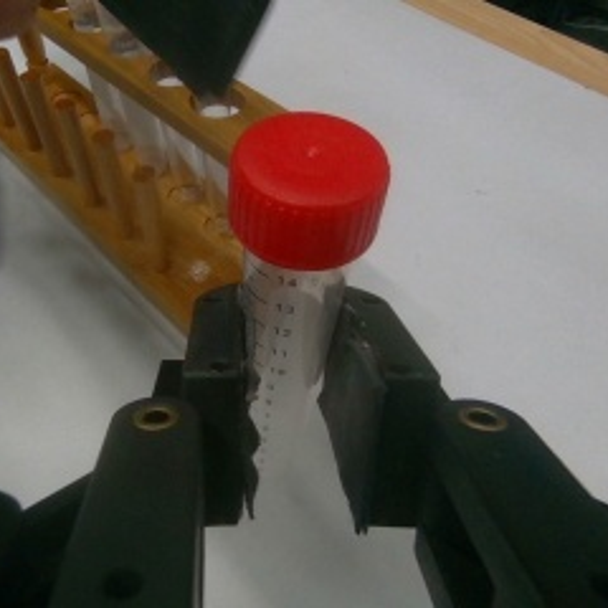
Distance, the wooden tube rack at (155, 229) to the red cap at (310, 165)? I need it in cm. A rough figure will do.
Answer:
19 cm
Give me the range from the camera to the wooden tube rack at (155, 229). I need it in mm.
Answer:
237 mm
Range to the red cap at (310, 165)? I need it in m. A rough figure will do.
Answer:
0.06 m
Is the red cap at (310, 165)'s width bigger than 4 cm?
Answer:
no
